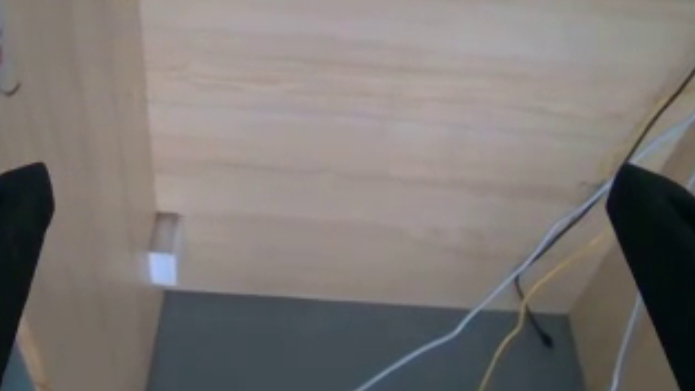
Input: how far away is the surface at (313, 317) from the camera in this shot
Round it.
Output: 1.4 meters
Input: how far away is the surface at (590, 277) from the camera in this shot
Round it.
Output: 1.4 meters
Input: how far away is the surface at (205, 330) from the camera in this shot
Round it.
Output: 1.3 meters
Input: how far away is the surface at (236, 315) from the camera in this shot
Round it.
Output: 1.3 meters
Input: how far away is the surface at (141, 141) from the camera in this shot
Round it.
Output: 1.0 meters
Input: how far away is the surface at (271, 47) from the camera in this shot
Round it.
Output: 1.0 meters
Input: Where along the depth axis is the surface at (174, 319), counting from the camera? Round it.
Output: 1.3 meters
